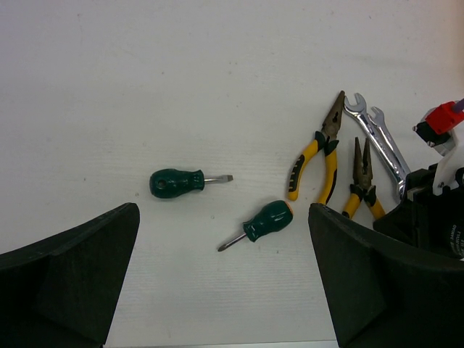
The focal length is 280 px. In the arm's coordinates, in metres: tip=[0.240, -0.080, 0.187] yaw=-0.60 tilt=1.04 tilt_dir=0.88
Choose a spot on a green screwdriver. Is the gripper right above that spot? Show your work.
Green screwdriver: at (274, 217)
Spot straight below the gripper: (204, 215)
Error right in the image ≈ 0.077 m
Error up in the image ≈ -0.002 m
Image right, in the arm's axes = (cos(yaw), sin(yaw)) = (cos(-0.60), sin(-0.60)) = (0.825, -0.565)
Image up, in the arm's axes = (-sin(yaw), cos(yaw)) = (0.565, 0.825)
Move = error right · image right + error up · image up = 0.077 · (0.825, -0.565) + (-0.002) · (0.565, 0.825) = (0.062, -0.045) m
Goal = tip + move = (0.240, -0.080) + (0.062, -0.045) = (0.302, -0.125) m
Length of the move = √(0.062² + (-0.045)²) = 0.077 m
Lined up (within 0.02 m)? 0.077 ≥ 0.02, so no
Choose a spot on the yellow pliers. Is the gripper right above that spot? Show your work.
Yellow pliers: at (324, 141)
Spot straight below the gripper: (204, 215)
Error right in the image ≈ 0.150 m
Error up in the image ≈ 0.094 m
Image right, in the arm's axes = (cos(yaw), sin(yaw)) = (cos(-0.60), sin(-0.60)) = (0.825, -0.565)
Image up, in the arm's axes = (-sin(yaw), cos(yaw)) = (0.565, 0.825)
Move = error right · image right + error up · image up = 0.150 · (0.825, -0.565) + 0.094 · (0.565, 0.825) = (0.177, -0.007) m
Goal = tip + move = (0.240, -0.080) + (0.177, -0.007) = (0.417, -0.087) m
Length of the move = √(0.177² + (-0.007)²) = 0.177 m
Lined up (within 0.02 m)? 0.177 ≥ 0.02, so no
